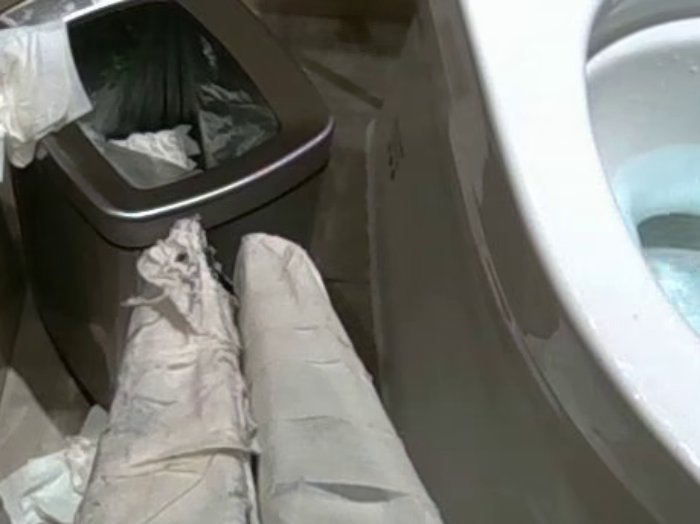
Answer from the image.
Q: Depth to the spot at pixel [5, 434], please.
A: roughly 0.790 metres
Q: the depth at the spot at pixel [365, 128]?
A: roughly 1.064 metres
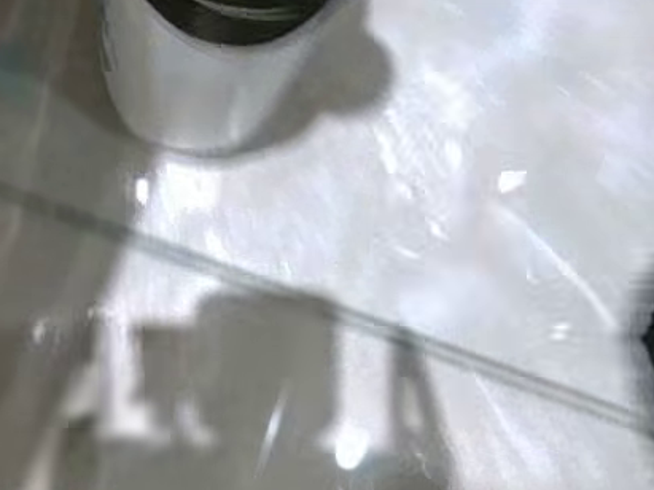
Q: Depth to the spot at pixel [487, 15], please.
A: roughly 0.393 metres
Q: the depth at the spot at pixel [35, 325]?
A: roughly 0.342 metres
